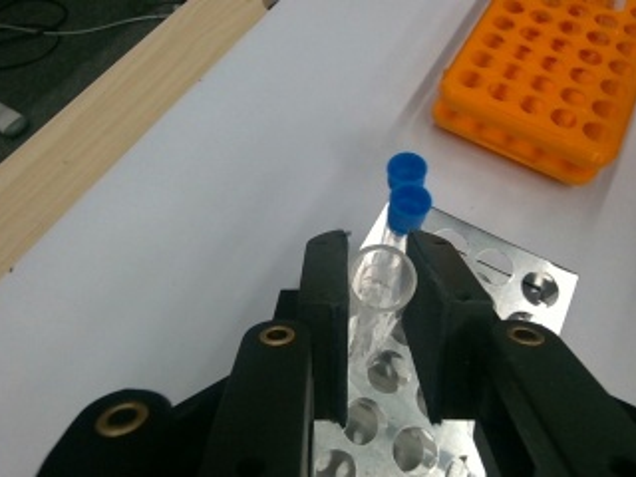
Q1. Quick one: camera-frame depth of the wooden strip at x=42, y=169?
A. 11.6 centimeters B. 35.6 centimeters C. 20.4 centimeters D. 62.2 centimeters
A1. B. 35.6 centimeters

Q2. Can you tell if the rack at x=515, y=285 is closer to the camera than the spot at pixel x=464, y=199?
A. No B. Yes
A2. B. Yes

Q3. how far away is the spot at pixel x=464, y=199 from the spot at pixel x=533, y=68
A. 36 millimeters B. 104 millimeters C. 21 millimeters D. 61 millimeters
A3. B. 104 millimeters

